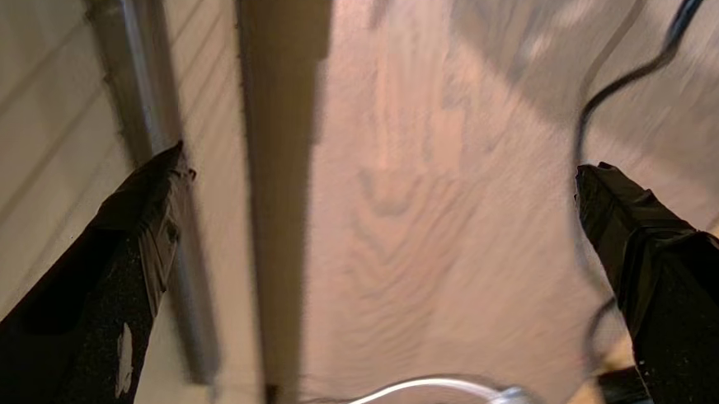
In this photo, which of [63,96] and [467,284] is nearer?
[63,96]

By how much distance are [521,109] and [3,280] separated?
419 mm

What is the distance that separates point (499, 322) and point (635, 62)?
415 mm

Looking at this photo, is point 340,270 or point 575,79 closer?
point 575,79

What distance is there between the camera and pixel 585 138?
19.26 inches

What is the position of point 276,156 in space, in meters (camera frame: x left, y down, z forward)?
(0.080, -0.045, 0.521)

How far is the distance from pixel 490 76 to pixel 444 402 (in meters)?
0.664

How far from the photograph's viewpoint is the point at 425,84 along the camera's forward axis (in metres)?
0.452

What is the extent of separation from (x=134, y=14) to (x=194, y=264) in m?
0.132

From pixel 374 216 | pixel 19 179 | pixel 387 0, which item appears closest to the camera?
pixel 19 179

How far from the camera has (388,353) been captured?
81.6cm

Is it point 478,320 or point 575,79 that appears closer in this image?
point 575,79

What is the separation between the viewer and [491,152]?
0.508 m

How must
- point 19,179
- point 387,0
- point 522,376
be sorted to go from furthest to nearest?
point 522,376, point 387,0, point 19,179

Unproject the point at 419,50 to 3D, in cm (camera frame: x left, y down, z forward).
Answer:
(-4.8, -12.1, 43.0)

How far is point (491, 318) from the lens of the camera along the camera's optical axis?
0.732 m

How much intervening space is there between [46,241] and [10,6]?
0.064 meters

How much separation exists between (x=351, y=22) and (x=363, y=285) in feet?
1.211

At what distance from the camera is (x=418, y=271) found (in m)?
0.661

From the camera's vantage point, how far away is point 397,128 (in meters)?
0.489

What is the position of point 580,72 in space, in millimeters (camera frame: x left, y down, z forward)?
(-178, -105, 437)

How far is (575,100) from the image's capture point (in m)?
0.458

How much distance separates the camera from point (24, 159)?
135 mm
